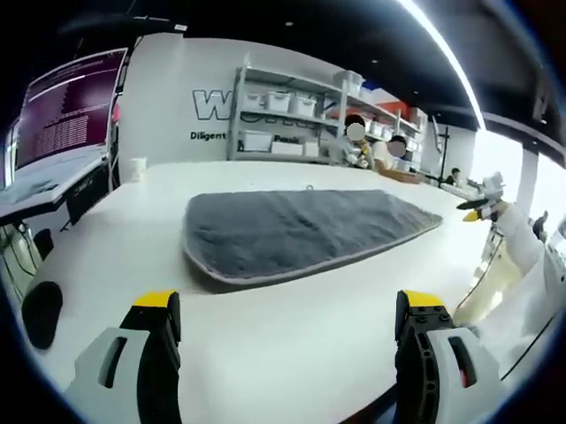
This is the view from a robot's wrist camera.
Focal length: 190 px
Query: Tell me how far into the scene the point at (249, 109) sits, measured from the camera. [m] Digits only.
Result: 1.961
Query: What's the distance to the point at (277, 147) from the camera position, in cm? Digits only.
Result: 244.7
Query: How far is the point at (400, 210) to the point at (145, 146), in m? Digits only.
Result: 2.848
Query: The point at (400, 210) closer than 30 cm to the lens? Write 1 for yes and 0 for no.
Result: 0
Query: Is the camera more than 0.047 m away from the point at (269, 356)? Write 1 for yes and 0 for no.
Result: 1
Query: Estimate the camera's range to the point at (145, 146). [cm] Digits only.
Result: 192.5
